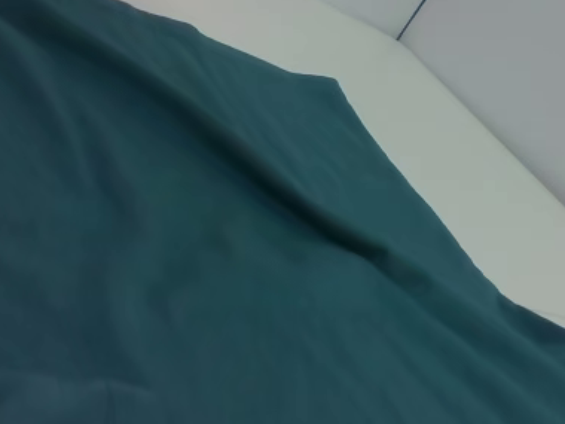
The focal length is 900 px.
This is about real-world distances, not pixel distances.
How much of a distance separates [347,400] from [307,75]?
1.352ft

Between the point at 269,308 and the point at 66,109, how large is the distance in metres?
0.149

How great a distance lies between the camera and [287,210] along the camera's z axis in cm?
52.8

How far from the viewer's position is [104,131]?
0.477m

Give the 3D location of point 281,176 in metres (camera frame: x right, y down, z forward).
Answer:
(0.000, -0.021, 0.537)

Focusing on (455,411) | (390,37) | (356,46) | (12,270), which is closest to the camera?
(12,270)

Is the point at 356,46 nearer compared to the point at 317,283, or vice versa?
the point at 317,283

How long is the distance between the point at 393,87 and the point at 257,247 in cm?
55.5

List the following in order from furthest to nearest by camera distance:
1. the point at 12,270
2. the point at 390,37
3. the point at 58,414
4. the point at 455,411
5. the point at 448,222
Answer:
the point at 390,37 > the point at 448,222 > the point at 455,411 > the point at 12,270 > the point at 58,414

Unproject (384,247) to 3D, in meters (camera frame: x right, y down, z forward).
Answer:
(0.060, 0.021, 0.532)

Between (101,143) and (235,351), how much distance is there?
0.469ft

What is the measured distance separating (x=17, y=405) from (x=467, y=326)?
1.078 ft

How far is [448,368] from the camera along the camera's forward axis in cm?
48.5

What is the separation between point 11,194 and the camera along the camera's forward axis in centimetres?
38.3

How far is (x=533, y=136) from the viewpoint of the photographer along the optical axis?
107.0 cm

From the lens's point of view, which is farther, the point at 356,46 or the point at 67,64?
the point at 356,46

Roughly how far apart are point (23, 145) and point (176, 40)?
252 mm

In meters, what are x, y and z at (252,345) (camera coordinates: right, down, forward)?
(-0.013, 0.058, 0.394)

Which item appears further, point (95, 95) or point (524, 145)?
point (524, 145)

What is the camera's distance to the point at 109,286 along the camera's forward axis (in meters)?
0.370

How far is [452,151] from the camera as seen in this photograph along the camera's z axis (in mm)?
907

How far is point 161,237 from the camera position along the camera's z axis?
1.394 ft

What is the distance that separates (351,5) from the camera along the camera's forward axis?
3.807 ft
